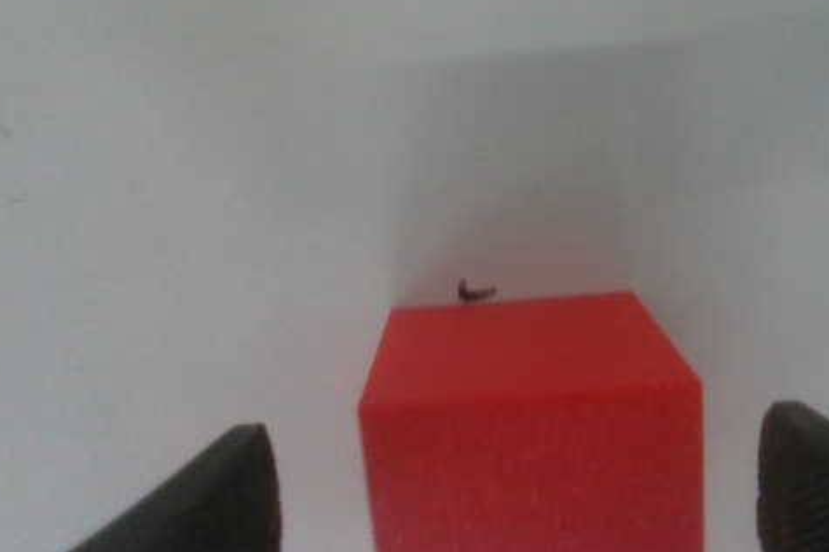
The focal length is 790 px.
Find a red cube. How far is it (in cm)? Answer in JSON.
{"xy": [531, 437], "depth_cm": 11.1}
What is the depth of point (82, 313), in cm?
14.9
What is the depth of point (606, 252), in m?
0.150
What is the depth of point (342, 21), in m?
0.138
